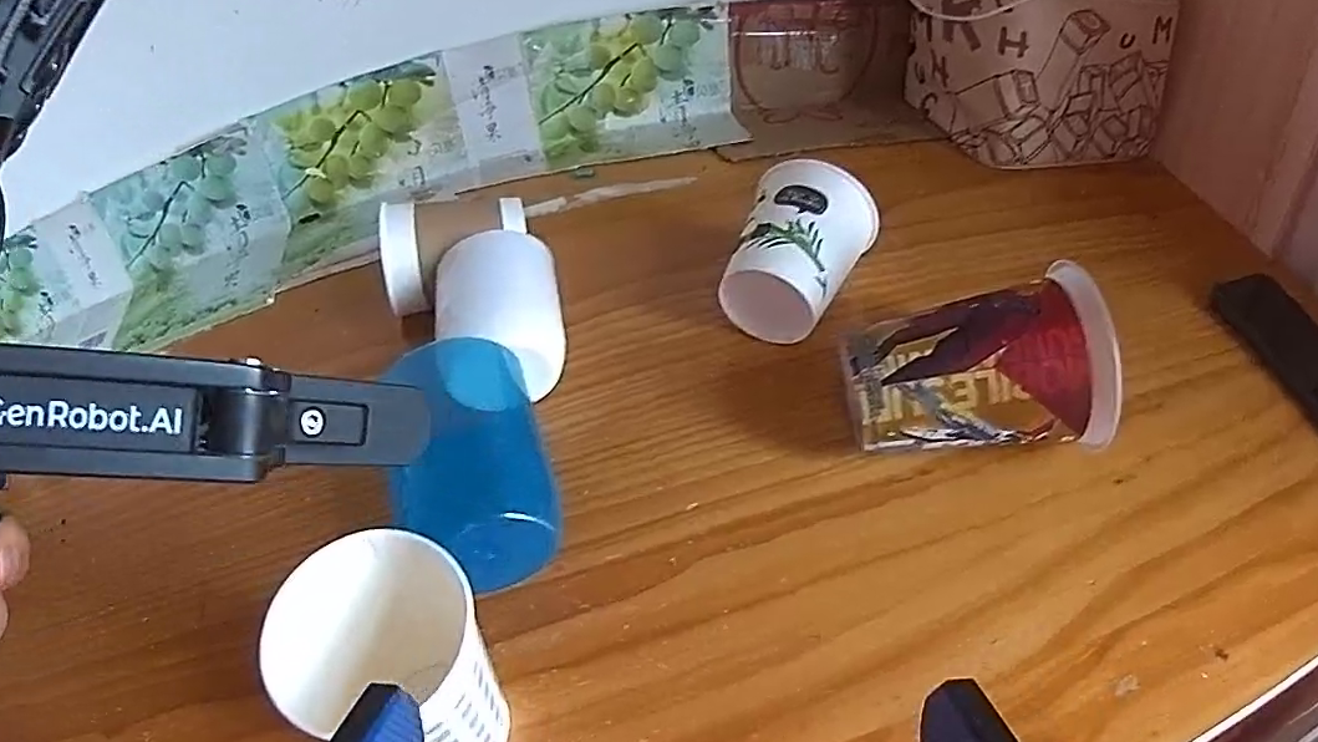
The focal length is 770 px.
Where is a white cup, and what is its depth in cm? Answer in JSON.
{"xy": [812, 222], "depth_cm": 37.2}
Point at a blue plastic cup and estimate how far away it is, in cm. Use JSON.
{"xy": [479, 491], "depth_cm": 28.9}
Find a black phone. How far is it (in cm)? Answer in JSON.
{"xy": [1255, 305], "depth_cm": 39.4}
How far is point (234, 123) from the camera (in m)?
0.455
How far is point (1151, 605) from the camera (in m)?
0.289
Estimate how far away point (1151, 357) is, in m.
0.382
